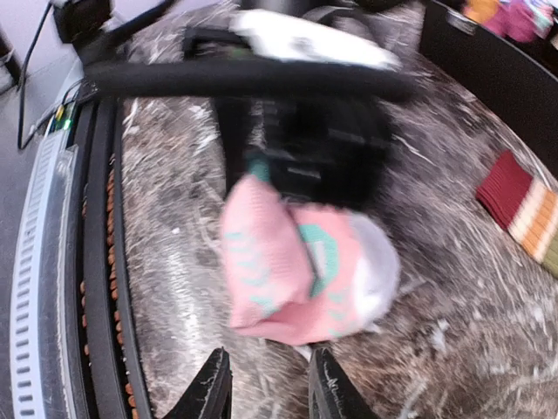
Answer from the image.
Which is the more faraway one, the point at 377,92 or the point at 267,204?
The point at 267,204.
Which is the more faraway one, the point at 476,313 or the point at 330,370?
The point at 476,313.
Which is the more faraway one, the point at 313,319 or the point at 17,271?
The point at 17,271.
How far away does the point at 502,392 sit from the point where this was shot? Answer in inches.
4.5 inches.
